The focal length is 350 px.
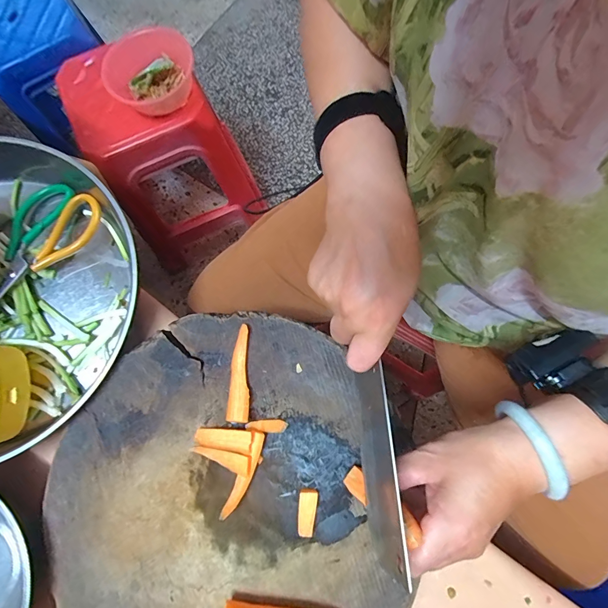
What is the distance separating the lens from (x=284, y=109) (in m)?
1.377

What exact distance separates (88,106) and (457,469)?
0.950 meters

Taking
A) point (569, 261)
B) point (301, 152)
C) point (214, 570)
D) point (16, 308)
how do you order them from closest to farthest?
1. point (569, 261)
2. point (214, 570)
3. point (16, 308)
4. point (301, 152)

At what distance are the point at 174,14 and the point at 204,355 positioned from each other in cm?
187.2

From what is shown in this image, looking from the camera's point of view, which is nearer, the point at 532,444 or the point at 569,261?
the point at 569,261

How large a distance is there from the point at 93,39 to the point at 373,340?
4.018 feet

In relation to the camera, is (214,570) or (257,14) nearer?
(214,570)

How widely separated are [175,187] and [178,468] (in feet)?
3.753

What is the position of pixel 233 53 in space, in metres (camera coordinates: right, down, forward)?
(-0.293, -1.048, 1.473)

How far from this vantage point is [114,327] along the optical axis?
1.360ft

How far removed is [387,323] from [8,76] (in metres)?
1.086

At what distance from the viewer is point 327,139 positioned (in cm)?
26.9

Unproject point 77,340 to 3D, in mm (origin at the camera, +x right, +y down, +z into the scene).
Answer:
(-264, 43, 409)

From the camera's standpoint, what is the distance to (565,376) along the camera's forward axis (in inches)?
11.16

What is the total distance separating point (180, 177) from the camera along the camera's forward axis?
1312mm

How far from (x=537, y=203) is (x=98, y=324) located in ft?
1.444

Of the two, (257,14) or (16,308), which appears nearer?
(16,308)

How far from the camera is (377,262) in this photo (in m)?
0.241

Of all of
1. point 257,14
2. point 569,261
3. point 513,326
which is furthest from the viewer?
point 257,14

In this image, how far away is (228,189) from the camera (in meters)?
0.992

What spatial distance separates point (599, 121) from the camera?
155 mm

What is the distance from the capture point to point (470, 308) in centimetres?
36.2

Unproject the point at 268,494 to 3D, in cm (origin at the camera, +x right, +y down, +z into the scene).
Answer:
(-3.5, 18.4, 33.9)
